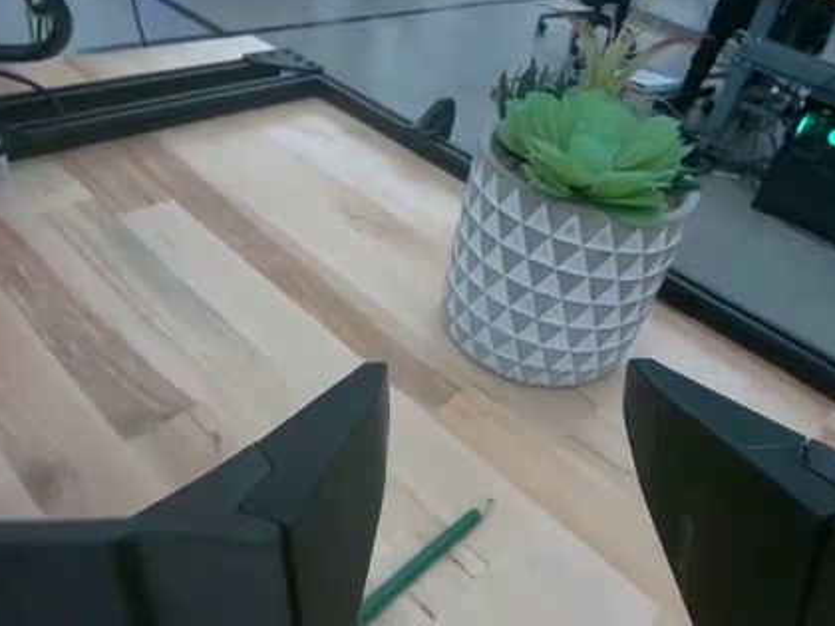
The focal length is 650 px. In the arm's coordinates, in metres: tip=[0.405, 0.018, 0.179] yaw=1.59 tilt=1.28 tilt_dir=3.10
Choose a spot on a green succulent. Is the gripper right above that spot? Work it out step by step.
Green succulent: at (593, 154)
Going straight down, the gripper lands: below the image
Offset right in the image ≈ 0.076 m
Offset up in the image ≈ 0.223 m
Image right, in the arm's axes = (cos(yaw), sin(yaw)) = (cos(1.59), sin(1.59)) = (-0.019, 1.000)
Image up, in the arm's axes = (-sin(yaw), cos(yaw)) = (-1.000, -0.019)
Move = offset right × image right + offset up × image up = 0.076 × (-0.019, 1.000) + 0.223 × (-1.000, -0.019) = (-0.224, 0.072) m
Target = tip + move = (0.405, 0.018) + (-0.224, 0.072) = (0.181, 0.090) m
Distance to move = √((-0.224)² + 0.072²) = 0.235 m
Lined up (within 0.02 m)? 0.235 ≥ 0.02, so no
